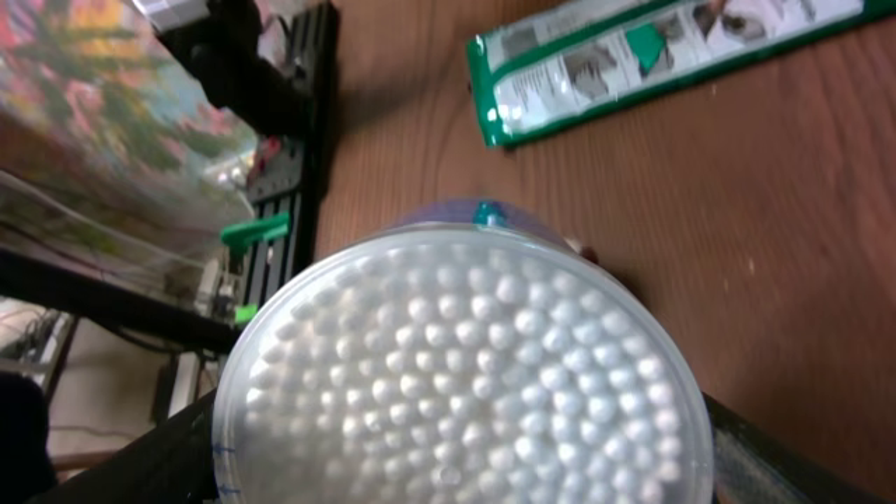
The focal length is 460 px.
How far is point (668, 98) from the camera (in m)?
0.331
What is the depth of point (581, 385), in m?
0.070
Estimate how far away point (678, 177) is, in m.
0.304
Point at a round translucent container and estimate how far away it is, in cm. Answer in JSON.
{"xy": [455, 371], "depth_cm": 7.1}
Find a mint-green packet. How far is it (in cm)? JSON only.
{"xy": [592, 56], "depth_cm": 35.1}
